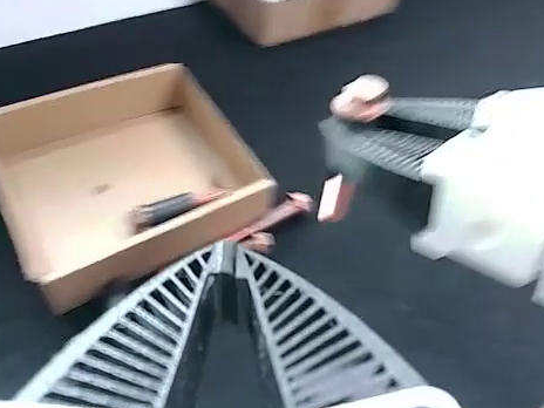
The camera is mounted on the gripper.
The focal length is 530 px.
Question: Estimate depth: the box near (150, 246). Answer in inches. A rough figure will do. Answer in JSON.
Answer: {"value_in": 13}

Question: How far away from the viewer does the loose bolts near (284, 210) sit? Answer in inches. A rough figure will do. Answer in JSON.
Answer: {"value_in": 15}

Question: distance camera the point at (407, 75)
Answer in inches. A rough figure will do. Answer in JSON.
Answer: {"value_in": 21}

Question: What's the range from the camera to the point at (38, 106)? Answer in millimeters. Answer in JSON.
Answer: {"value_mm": 380}

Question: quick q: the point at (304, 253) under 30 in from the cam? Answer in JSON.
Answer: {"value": true}

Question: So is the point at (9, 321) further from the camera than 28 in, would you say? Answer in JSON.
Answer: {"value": false}

